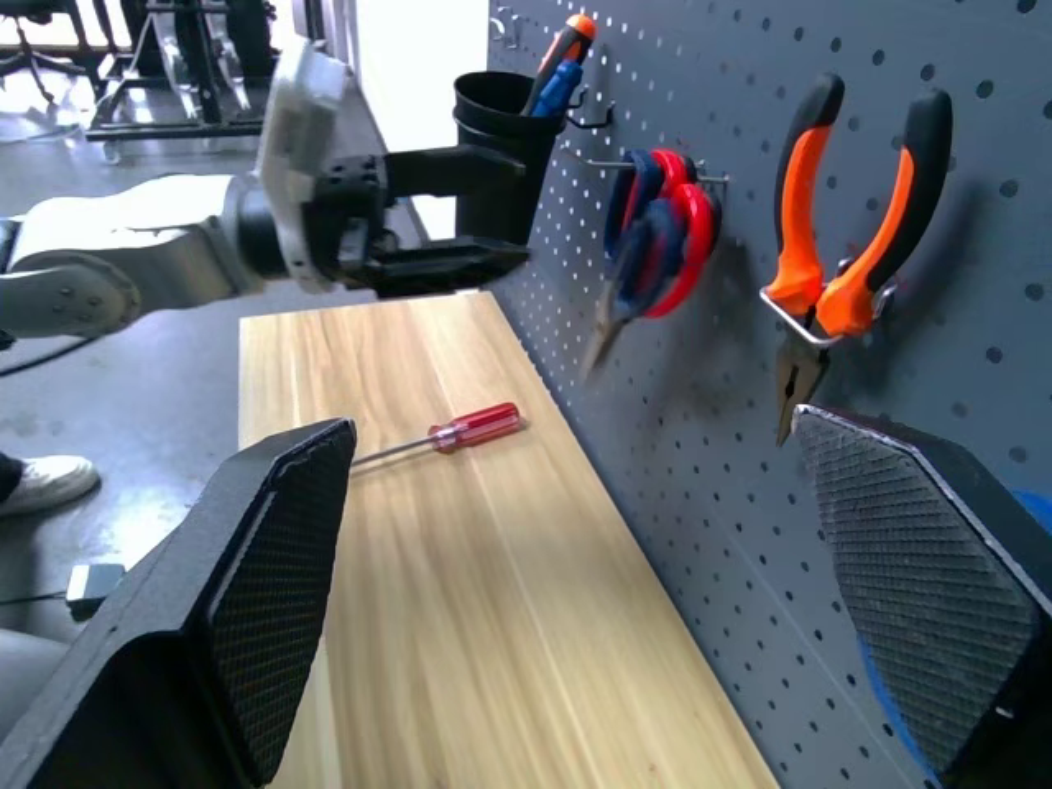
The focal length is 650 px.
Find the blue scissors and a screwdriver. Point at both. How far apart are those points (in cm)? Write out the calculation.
Blue scissors: pixel (648, 262), depth ≈ 33.7 cm
Screwdriver: pixel (490, 423), depth ≈ 58.2 cm
Gap across the image ≈ 13.2 cm
Depth gap = 58.2 − 33.7 = 24.5 cm
Total distance = √(gap across the image² + depth gap²) = √(13.2² + 24.5²) = 27.8 cm
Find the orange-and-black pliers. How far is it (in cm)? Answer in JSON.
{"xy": [842, 304], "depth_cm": 24.0}
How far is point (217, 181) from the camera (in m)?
0.349
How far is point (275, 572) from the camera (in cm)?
7.2
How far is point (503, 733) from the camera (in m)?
0.375
